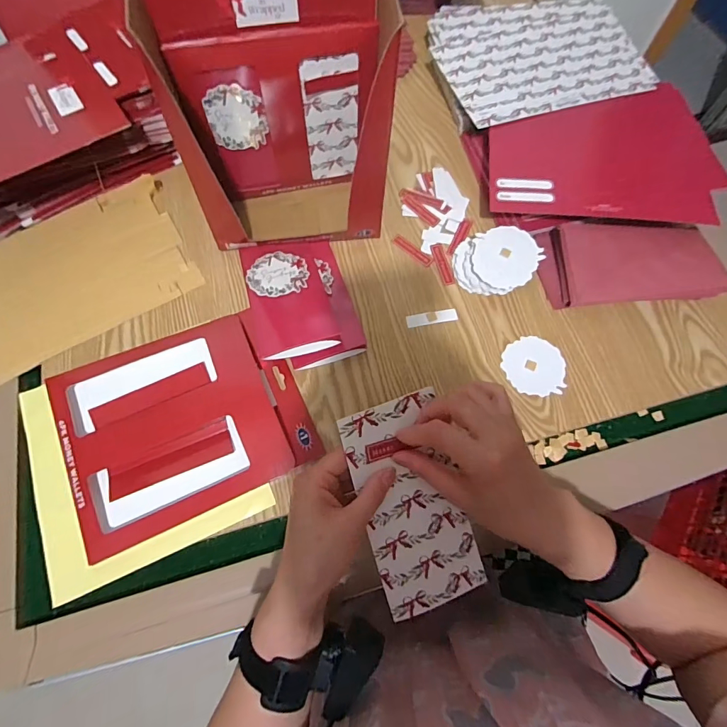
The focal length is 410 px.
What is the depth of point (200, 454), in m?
0.41
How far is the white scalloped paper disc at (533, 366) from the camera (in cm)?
45.4
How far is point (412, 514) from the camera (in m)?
0.32
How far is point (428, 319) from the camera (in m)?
0.47
